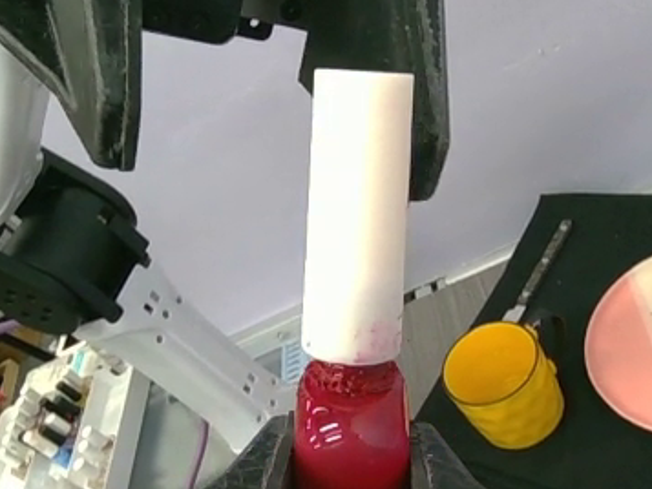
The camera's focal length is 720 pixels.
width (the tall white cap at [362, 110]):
1.5 centimetres
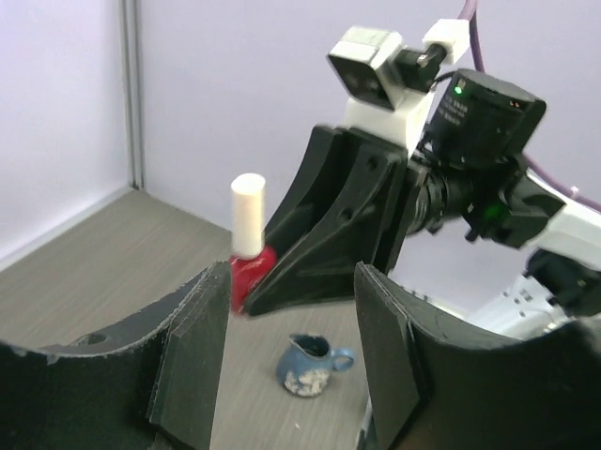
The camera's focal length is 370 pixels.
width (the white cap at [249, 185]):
1.6 centimetres
